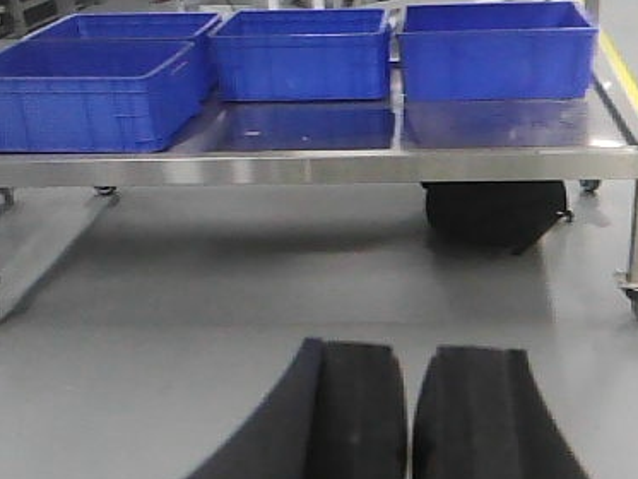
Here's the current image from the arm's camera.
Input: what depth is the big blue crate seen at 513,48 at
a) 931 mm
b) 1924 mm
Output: b
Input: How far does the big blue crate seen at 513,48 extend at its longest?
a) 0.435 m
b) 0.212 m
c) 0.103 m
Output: a
